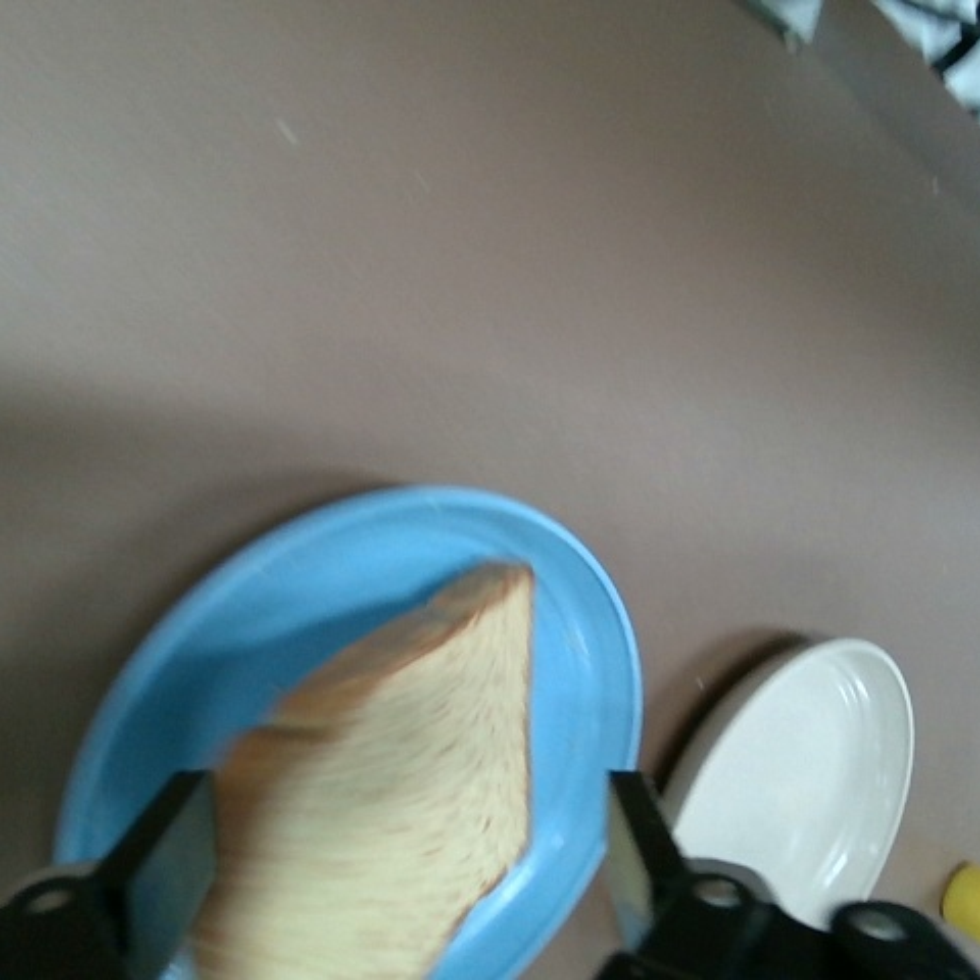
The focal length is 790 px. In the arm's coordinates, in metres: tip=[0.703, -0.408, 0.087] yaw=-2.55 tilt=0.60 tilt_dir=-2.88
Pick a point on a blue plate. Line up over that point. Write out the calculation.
Blue plate: at (576, 613)
Spot straight below the gripper: (395, 781)
Error right in the image ≈ 0.113 m
Error up in the image ≈ -0.015 m, after correcting for the viewing angle (in raw pixels, the point is above the landing spot)
Image right, in the arm's axes = (cos(yaw), sin(yaw)) = (cos(-2.55), sin(-2.55)) = (-0.830, -0.558)
Image up, in the arm's axes = (-sin(yaw), cos(yaw)) = (0.558, -0.830)
Move = error right × image right + error up × image up = 0.113 × (-0.830, -0.558) + (-0.015) × (0.558, -0.830) = (-0.102, -0.051) m
Goal = tip + move = (0.703, -0.408) + (-0.102, -0.051) = (0.601, -0.459) m
Distance to move = √((-0.102)² + (-0.051)²) = 0.114 m
Lined up before the move (within 0.02 m)? 0.114 ≥ 0.02, so no
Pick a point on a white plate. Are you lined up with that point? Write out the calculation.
White plate: at (799, 776)
Spot straight below the gripper: (395, 781)
Error right in the image ≈ 0.277 m
Error up in the image ≈ -0.154 m
Image right, in the arm's axes = (cos(yaw), sin(yaw)) = (cos(-2.55), sin(-2.55)) = (-0.830, -0.558)
Image up, in the arm's axes = (-sin(yaw), cos(yaw)) = (0.558, -0.830)
Move = error right × image right + error up × image up = 0.277 × (-0.830, -0.558) + (-0.154) × (0.558, -0.830) = (-0.316, -0.027) m
Goal = tip + move = (0.703, -0.408) + (-0.316, -0.027) = (0.387, -0.435) m
Distance to move = √((-0.316)² + (-0.027)²) = 0.317 m
Lined up (within 0.02 m)? 0.317 ≥ 0.02, so no
